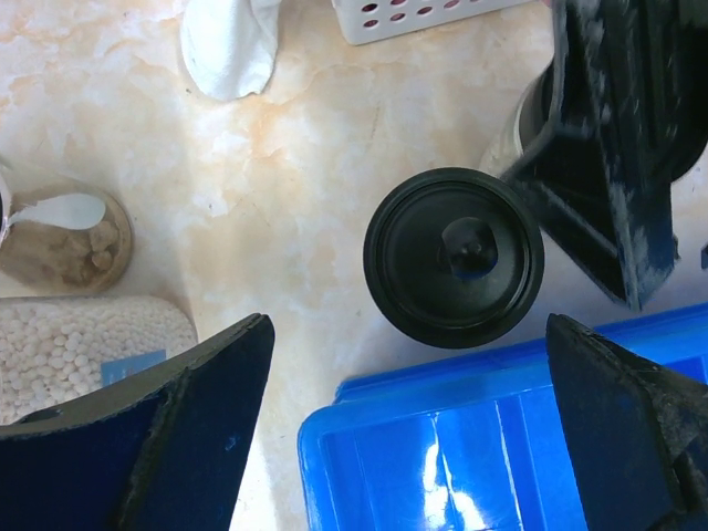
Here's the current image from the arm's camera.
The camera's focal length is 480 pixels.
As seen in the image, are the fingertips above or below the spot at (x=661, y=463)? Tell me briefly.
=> In the image, the fingertips are above the spot at (x=661, y=463).
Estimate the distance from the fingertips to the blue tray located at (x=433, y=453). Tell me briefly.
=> About 13.9 centimetres straight-line.
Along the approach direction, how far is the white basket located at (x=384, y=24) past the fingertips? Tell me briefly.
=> 18.4 centimetres or so.
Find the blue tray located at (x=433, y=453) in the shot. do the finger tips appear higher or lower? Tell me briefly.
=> The finger tips are higher in the shot.
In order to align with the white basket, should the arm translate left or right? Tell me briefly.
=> Should be left.
